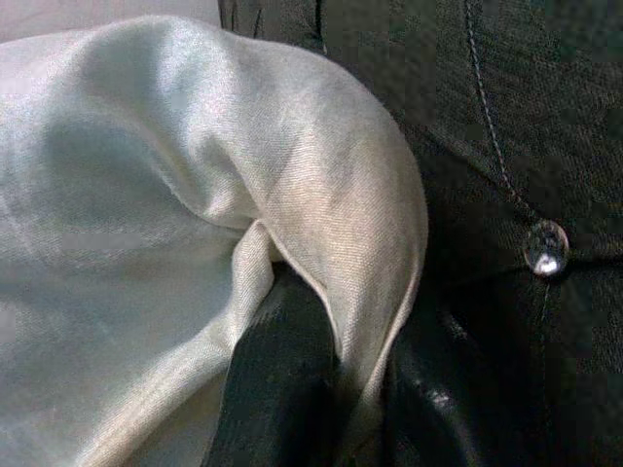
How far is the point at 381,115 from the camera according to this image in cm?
6.9

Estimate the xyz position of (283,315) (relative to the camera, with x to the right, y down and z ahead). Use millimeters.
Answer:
(-5, 14, 65)

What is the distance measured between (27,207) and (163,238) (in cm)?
2.4

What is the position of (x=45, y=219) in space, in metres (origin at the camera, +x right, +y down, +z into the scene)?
(-0.049, -0.002, 0.073)

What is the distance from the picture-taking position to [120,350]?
0.279ft

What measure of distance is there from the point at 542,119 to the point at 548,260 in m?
0.04

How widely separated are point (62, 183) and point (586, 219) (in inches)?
4.45

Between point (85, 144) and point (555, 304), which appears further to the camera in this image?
point (555, 304)

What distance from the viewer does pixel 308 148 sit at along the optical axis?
6.4 centimetres

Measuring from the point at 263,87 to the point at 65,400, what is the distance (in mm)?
76

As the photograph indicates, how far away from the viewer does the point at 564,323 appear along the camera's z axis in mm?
108

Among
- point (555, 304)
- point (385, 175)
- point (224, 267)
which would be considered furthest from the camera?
point (555, 304)

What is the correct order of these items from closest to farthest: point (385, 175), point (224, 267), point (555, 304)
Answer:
point (385, 175) → point (224, 267) → point (555, 304)

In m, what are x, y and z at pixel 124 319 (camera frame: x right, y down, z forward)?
(-0.040, 0.019, 0.085)

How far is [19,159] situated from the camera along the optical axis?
69 mm

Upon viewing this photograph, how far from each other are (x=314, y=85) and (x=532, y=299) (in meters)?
0.09

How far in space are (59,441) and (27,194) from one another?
2.09 inches

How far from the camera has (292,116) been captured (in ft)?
0.22

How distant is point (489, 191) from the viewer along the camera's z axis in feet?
0.40

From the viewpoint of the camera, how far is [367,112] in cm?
6.7

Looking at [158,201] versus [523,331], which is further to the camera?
[523,331]

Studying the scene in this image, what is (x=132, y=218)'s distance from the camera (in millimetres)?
78

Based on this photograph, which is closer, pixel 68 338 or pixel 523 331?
pixel 68 338
